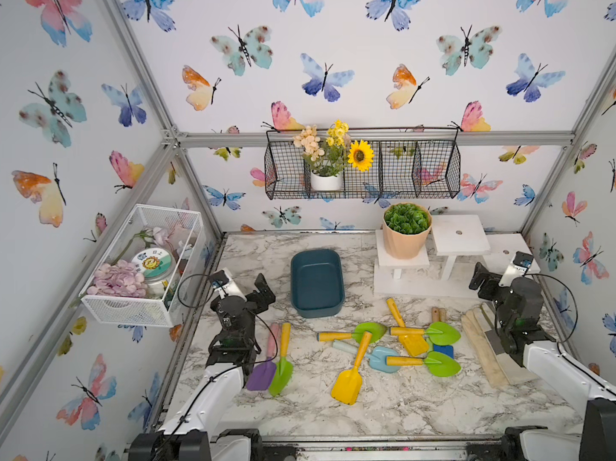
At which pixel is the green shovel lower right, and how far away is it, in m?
(440, 363), 0.889 m
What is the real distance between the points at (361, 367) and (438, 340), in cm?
23.7
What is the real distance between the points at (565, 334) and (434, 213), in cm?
58.8
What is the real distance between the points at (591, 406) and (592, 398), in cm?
2.8
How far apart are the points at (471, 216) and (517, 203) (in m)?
0.325
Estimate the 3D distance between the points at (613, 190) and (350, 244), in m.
0.792
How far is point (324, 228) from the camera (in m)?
1.273
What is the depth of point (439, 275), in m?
1.087
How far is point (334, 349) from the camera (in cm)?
92.5
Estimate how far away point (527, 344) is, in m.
0.615
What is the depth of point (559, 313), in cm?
106.4
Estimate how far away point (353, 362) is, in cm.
90.3
